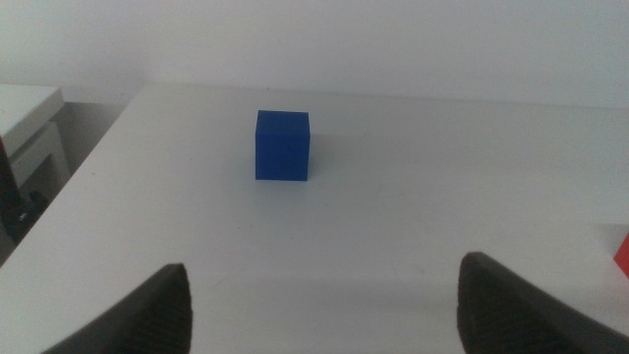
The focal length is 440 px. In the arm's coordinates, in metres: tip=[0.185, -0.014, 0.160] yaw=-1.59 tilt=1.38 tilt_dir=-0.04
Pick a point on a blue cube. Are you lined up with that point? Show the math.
Blue cube: pixel (282, 145)
Going straight down, the gripper lands: below the picture
Error right in the picture: about -0.022 m
Error up in the picture: about 0.282 m
Picture right, in the arm's axes = (cos(yaw), sin(yaw)) = (cos(-1.59), sin(-1.59)) = (-0.019, -1.000)
Picture up, in the arm's axes = (-sin(yaw), cos(yaw)) = (1.000, -0.019)
Move = error right * picture right + error up * picture up = -0.022 * (-0.019, -1.000) + 0.282 * (1.000, -0.019) = (0.282, 0.017) m
New position = tip + move = (0.185, -0.014) + (0.282, 0.017) = (0.467, 0.003) m
Length of the move = sqrt(0.282^2 + 0.017^2) = 0.283 m
Lined up (within 0.02 m)? 0.283 >= 0.02, so no
